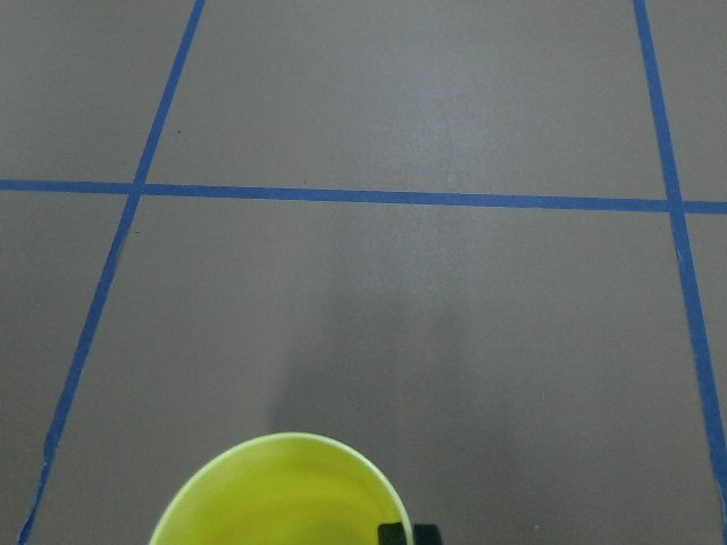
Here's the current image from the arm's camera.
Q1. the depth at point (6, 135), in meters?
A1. 0.450 m.

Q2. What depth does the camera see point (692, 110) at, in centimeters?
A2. 40.2 cm.

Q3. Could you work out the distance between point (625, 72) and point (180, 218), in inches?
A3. 14.7 in.

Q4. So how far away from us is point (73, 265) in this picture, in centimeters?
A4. 39.0 cm.

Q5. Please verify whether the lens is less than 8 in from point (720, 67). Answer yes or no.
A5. No.

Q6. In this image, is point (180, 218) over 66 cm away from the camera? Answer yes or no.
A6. No.

